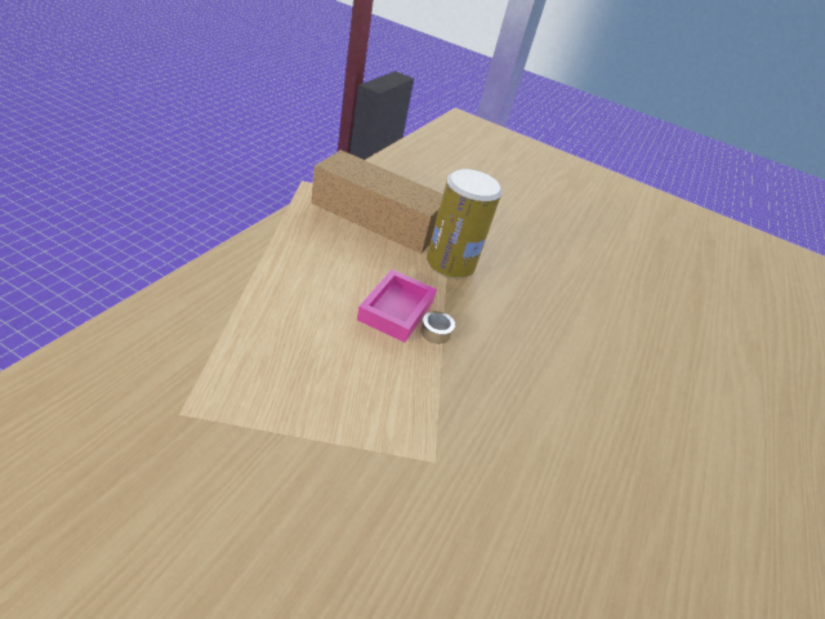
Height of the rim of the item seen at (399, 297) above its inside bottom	1.3 cm
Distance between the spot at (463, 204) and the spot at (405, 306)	13.3 cm
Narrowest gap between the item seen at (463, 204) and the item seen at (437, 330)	8.4 cm
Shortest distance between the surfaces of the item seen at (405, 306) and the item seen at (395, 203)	8.0 cm
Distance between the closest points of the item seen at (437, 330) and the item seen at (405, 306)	0.5 cm
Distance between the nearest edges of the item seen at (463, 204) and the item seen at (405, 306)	5.1 cm
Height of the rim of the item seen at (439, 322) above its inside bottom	1.3 cm
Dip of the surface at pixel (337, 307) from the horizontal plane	0°
